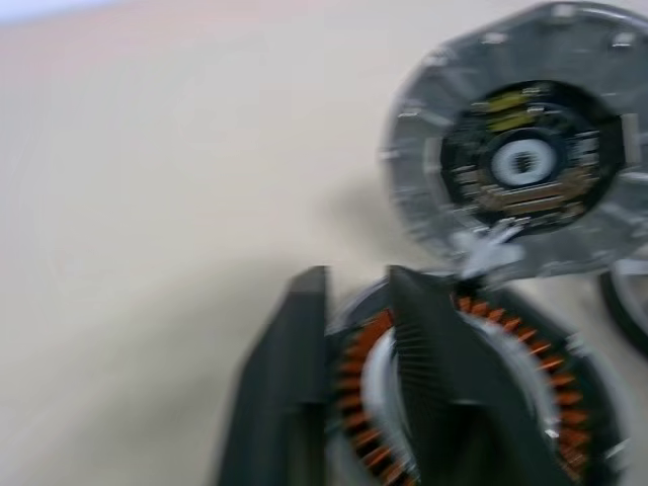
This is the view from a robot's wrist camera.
Tell me which of pixel column 461, row 127 and pixel column 469, row 270 is more distant from the lens. -> Pixel column 469, row 270
From the viewpoint of this shot, is pixel column 479, row 211 under 10 centimeters away? True or false? -> False
Range to pixel column 368, row 386 in centimetres? -> ~13 centimeters
quick q: pixel column 618, row 438 under 27 centimeters from the cam? True or false? -> True
